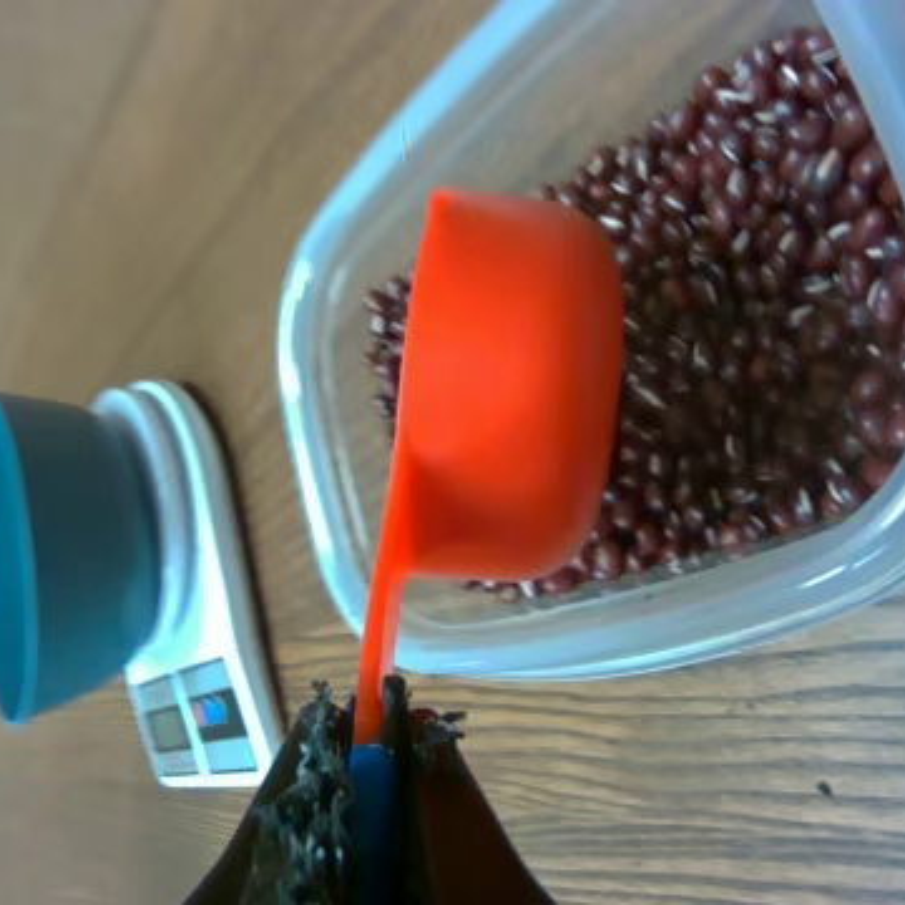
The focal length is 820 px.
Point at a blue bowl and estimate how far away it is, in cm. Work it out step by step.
Position in the image: (61, 551)
Edges: (50, 403), (71, 697)
Apparent size = √((71 − 50)² + (697 − 403)²) = 295 px
True size ≈ 13.6 cm
Distance = focal length × true size / apparent size = 820 × 13.6 / 295 = 37.8 cm
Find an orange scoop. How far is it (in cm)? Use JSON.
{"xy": [514, 325], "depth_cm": 11.5}
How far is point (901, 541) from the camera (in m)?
0.111
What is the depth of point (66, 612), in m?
0.351
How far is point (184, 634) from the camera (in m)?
0.416
